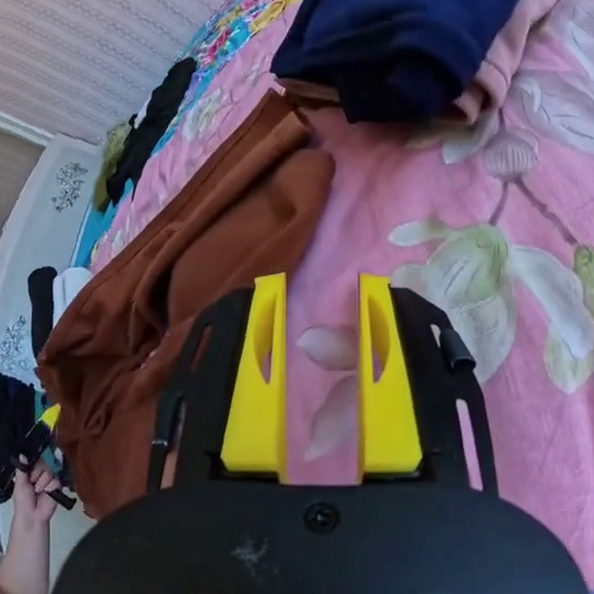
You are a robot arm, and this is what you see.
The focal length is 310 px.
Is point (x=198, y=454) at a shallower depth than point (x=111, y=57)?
yes
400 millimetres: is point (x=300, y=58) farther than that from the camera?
no
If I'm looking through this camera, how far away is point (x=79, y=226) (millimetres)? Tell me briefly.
Seen from the camera, point (x=79, y=226) lies at a depth of 1385 millimetres.
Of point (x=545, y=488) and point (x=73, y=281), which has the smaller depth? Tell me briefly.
Out of point (x=545, y=488) and point (x=73, y=281), closest to the camera is point (x=545, y=488).
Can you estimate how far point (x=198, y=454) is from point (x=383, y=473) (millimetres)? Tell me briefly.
The straight-line distance between point (x=383, y=473) and point (x=198, y=454) is 41 millimetres.
